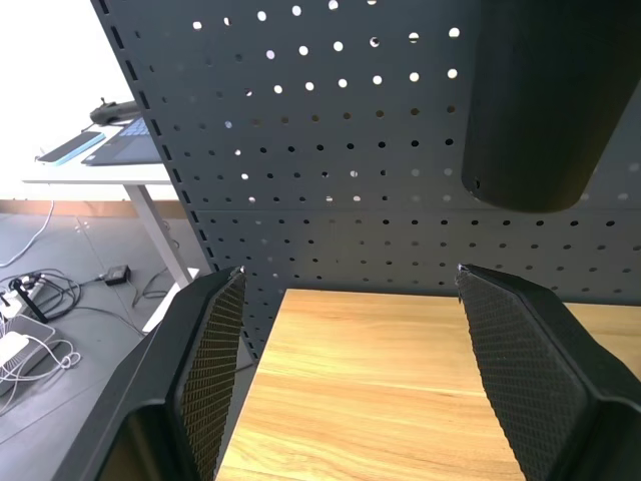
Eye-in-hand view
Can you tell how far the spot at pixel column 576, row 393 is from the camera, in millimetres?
about 60 mm
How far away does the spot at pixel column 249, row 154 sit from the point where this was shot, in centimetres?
about 34.4 cm
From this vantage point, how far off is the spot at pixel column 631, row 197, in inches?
about 11.6 in
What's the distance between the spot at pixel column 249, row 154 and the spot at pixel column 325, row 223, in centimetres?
about 9.4 cm
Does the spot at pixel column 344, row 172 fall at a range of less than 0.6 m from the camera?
yes
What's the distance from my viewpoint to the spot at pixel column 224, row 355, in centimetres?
about 8.2 cm
